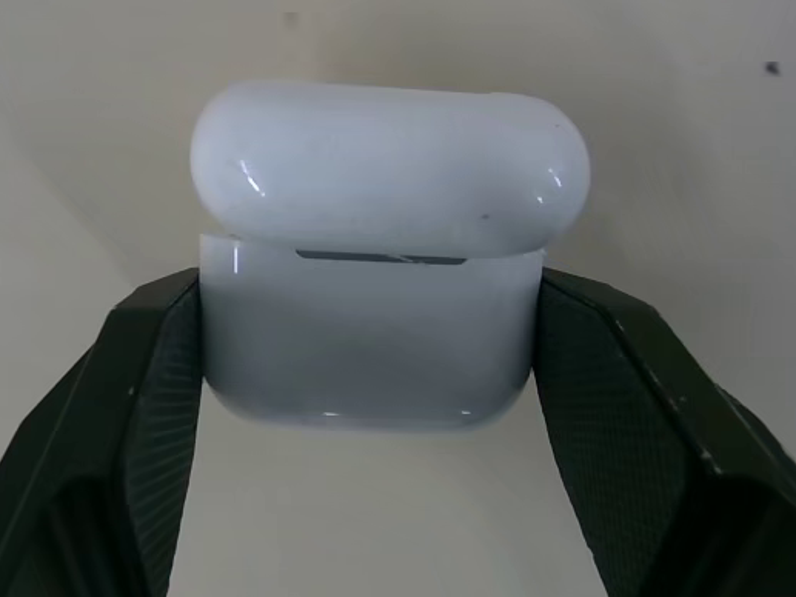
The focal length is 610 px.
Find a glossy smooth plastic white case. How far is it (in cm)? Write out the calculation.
Location: (388, 271)
Endpoints: (198, 248), (543, 267)
Apparent size = √((543 − 198)² + (267 − 248)²) = 346 px
Real size ≈ 4.9 cm
Depth = focal length × real size / apparent size = 610 × 4.9 / 346 = 8.6 cm
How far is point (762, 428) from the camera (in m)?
0.063
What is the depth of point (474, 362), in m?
0.085
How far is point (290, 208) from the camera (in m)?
0.076
